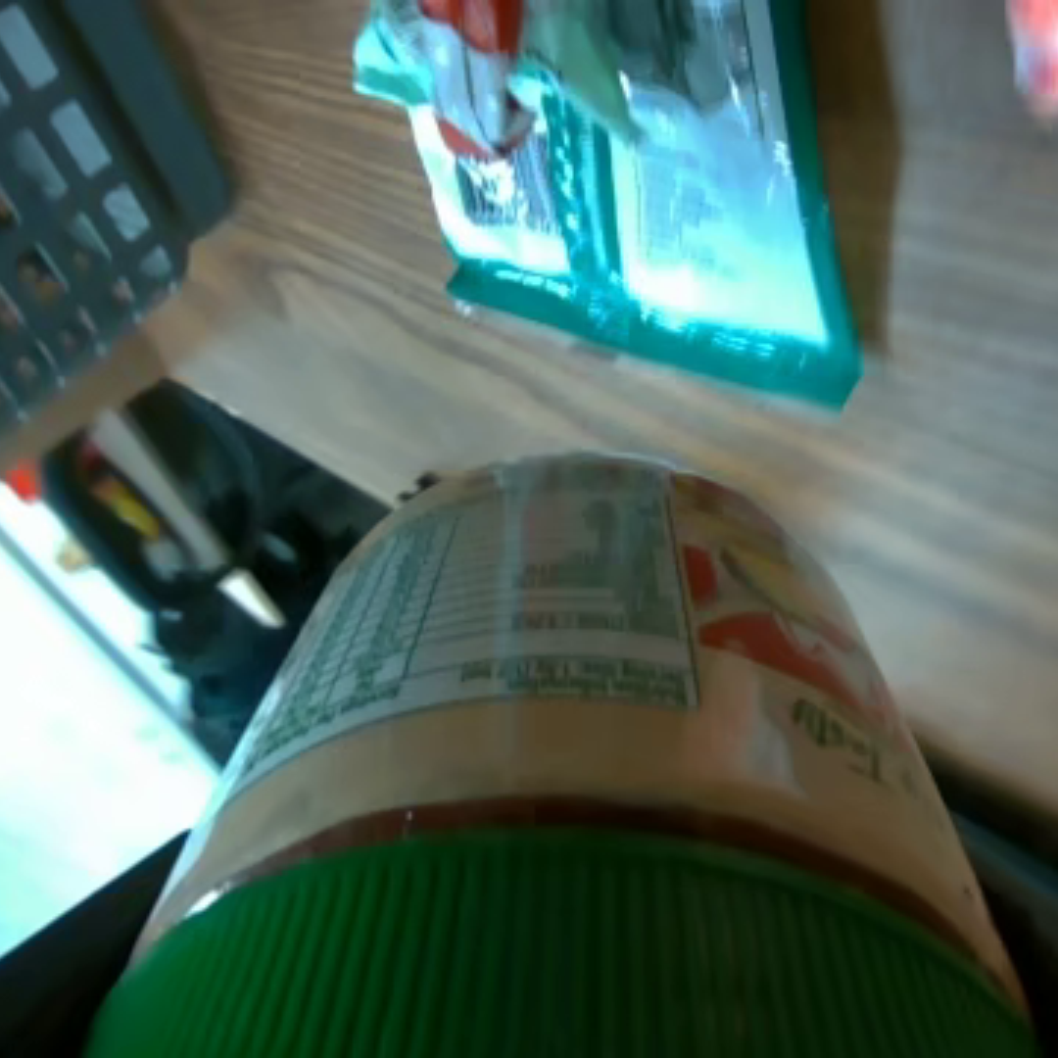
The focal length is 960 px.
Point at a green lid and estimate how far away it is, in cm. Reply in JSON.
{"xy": [468, 941], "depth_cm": 5.6}
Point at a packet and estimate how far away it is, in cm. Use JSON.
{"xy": [612, 113], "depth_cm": 20.6}
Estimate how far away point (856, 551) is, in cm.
29.4
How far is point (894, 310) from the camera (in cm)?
22.2
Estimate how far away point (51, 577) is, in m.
2.493
